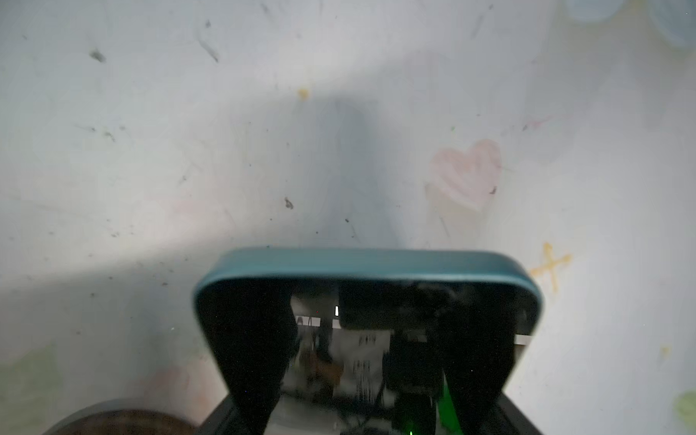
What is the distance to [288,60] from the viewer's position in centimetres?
11.7

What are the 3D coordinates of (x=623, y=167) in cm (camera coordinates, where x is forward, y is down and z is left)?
(13.8, -2.6, -15.2)

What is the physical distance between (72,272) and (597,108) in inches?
10.18

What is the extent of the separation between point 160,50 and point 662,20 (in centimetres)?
24.8

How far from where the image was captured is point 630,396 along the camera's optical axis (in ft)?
0.47

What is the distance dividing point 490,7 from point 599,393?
0.684 feet

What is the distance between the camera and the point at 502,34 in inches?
5.05

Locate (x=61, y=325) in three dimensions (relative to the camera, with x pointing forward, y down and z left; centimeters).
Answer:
(11.1, 4.2, 11.9)

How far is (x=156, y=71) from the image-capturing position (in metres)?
0.11

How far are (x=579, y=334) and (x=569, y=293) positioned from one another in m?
0.03

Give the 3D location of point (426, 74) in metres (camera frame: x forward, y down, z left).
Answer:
(0.125, -0.063, -0.037)

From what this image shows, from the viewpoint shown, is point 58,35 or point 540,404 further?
point 540,404

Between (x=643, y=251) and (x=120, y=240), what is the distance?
0.879 ft

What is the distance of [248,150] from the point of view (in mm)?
116

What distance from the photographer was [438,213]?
0.13 meters

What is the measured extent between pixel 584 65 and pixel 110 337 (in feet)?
0.84

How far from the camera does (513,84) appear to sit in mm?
130

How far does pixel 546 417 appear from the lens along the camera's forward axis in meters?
0.14

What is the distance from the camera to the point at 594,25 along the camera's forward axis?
13.4 cm

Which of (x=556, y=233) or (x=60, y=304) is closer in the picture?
(x=60, y=304)
